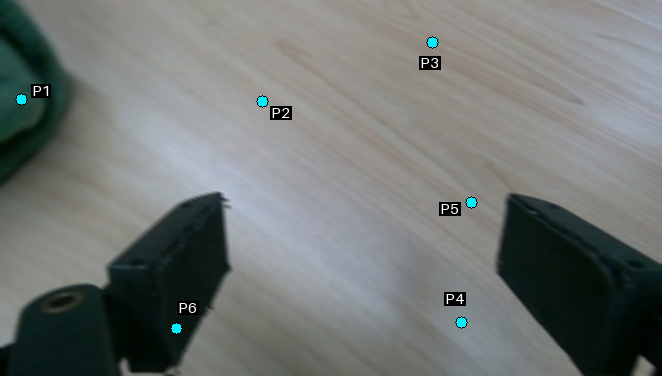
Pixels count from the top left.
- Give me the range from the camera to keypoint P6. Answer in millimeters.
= 68
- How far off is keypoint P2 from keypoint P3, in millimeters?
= 93
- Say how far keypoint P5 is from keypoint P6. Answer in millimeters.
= 125
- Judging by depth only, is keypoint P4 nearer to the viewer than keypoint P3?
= Yes.
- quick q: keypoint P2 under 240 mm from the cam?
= Yes.
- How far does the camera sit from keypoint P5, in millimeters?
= 150
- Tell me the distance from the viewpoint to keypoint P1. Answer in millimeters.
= 134
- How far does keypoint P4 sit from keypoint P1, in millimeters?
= 191
